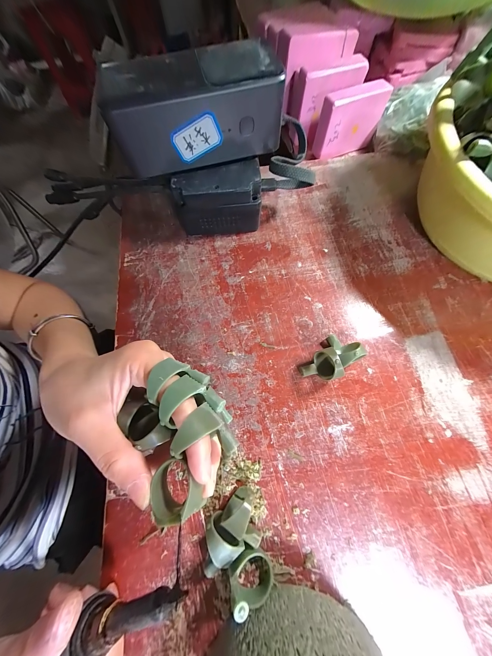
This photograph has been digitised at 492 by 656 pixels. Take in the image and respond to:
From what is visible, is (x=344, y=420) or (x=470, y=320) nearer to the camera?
(x=344, y=420)

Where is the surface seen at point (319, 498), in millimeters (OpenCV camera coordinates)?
(52, 122, 153)

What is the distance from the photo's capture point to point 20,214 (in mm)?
1020

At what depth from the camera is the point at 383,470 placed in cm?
15.7

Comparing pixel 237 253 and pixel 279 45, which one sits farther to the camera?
pixel 279 45

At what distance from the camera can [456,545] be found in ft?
0.466

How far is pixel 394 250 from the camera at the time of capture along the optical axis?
0.214 meters

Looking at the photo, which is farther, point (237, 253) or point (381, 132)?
point (381, 132)

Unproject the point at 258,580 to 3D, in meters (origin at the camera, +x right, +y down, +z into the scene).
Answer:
(0.008, 0.164, 0.139)

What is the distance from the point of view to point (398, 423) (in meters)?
0.166

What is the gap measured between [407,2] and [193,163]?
301 millimetres

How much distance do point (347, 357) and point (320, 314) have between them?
0.051 m

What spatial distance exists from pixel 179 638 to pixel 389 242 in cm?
34.6

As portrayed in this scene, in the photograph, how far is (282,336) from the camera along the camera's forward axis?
0.190m

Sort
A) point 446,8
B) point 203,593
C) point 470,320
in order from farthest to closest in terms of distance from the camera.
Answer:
point 446,8, point 470,320, point 203,593

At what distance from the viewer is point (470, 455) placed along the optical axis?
0.518ft

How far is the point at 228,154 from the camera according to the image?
0.182m

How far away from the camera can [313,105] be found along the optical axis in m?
0.258

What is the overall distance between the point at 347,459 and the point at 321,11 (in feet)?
1.666

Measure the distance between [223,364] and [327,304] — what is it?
11.0cm

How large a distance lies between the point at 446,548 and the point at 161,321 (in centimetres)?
26.7

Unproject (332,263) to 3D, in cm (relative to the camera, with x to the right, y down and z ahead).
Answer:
(8.6, -6.4, 21.2)

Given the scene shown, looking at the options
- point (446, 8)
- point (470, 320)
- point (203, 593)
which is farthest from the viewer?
point (446, 8)
